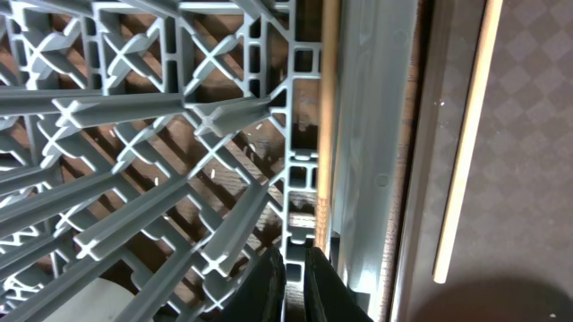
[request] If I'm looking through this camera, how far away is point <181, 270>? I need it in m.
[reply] Point <181, 270> sits about 0.185 m away.
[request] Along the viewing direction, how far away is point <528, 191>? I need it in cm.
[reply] That's 17.4 cm.
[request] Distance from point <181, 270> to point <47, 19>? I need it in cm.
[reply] Just about 18.0 cm.
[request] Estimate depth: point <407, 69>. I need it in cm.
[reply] About 7.9 cm from the camera.
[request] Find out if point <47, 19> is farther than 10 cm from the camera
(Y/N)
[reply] Y
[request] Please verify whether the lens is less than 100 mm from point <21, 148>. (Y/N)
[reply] N
